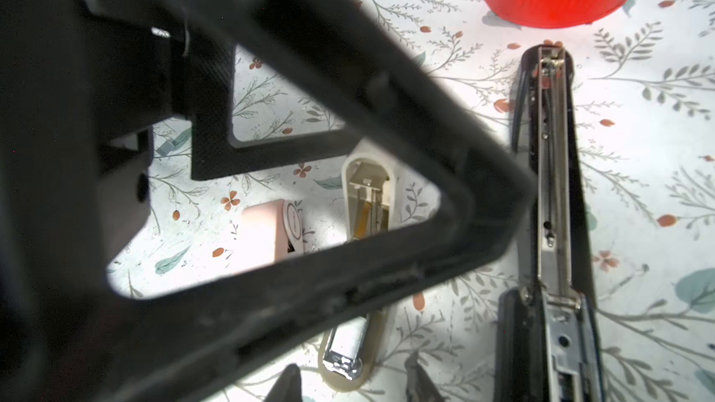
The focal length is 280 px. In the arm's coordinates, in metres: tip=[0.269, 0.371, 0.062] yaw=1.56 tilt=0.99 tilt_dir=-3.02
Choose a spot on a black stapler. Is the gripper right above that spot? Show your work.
Black stapler: at (552, 191)
Going straight down, the gripper lands at: (369, 381)
Offset right in the image: about 0.092 m
Offset up in the image: about 0.071 m
Image right, in the arm's axes = (cos(yaw), sin(yaw)) = (cos(1.56), sin(1.56)) = (0.011, 1.000)
Image up, in the arm's axes = (-sin(yaw), cos(yaw)) = (-1.000, 0.011)
Move = offset right * image right + offset up * image up = 0.092 * (0.011, 1.000) + 0.071 * (-1.000, 0.011) = (-0.070, 0.093) m
Goal = tip + move = (0.269, 0.371) + (-0.070, 0.093) = (0.199, 0.464) m
Distance to move = sqrt((-0.070)^2 + 0.093^2) = 0.116 m
Lined up (within 0.02 m)? 0.116 >= 0.02, so no
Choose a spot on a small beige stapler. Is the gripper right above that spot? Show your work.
Small beige stapler: at (358, 352)
Going straight down, the gripper lands at: (369, 381)
Offset right in the image: about -0.003 m
Offset up in the image: about 0.011 m
Image right, in the arm's axes = (cos(yaw), sin(yaw)) = (cos(1.56), sin(1.56)) = (0.011, 1.000)
Image up, in the arm's axes = (-sin(yaw), cos(yaw)) = (-1.000, 0.011)
Move = offset right * image right + offset up * image up = -0.003 * (0.011, 1.000) + 0.011 * (-1.000, 0.011) = (-0.011, -0.003) m
Goal = tip + move = (0.269, 0.371) + (-0.011, -0.003) = (0.258, 0.368) m
Distance to move = sqrt((-0.011)^2 + (-0.003)^2) = 0.011 m
Lined up (within 0.02 m)? 0.011 < 0.02, so yes
